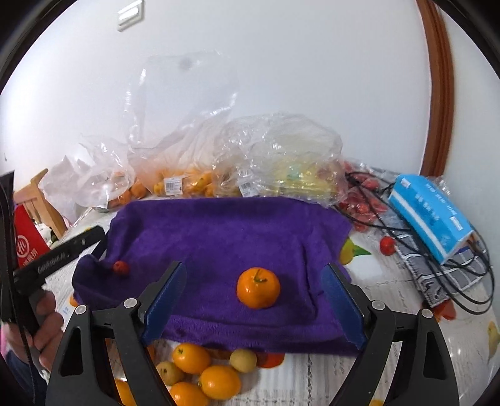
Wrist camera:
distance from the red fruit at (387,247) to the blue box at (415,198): 9.4 cm.
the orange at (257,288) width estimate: 4.2 cm.
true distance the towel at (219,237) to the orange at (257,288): 12.6 cm.
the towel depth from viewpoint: 27.8 cm.
